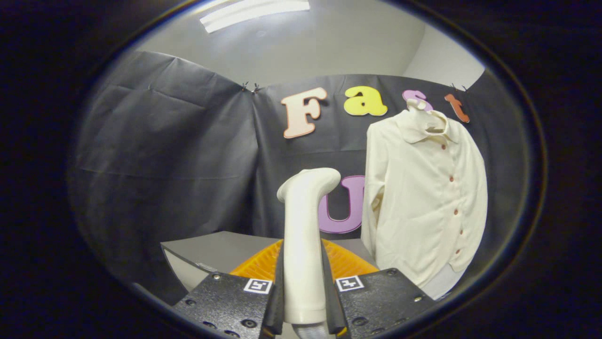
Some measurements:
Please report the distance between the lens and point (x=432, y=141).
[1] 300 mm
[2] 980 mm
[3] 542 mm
[1]
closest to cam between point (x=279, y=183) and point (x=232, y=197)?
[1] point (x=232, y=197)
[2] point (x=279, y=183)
[1]
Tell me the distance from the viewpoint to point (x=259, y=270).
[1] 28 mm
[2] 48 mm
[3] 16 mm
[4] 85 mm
[4]
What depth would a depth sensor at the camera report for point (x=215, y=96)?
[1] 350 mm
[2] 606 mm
[2]
